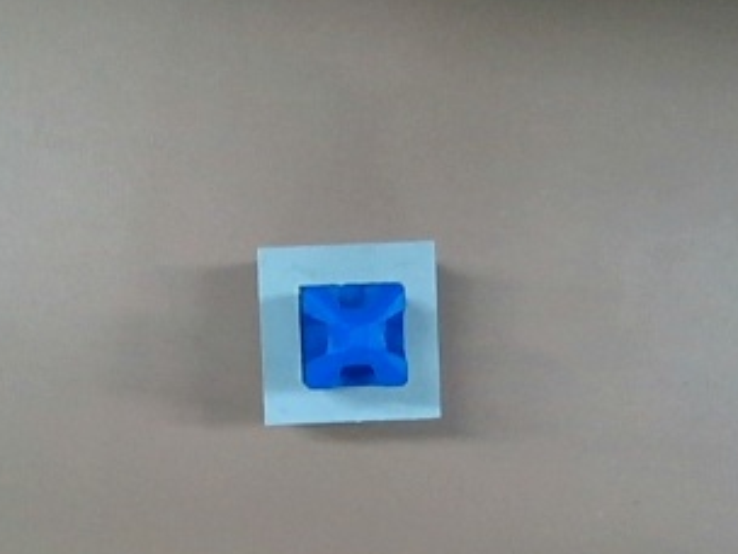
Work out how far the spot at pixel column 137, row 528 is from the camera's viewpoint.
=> 53.6 cm
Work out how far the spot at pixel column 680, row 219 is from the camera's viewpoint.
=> 57.0 cm
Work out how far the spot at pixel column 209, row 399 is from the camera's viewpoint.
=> 54.4 cm
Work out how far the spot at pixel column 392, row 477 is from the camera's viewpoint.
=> 54.9 cm
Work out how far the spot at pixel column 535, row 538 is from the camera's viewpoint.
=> 55.2 cm
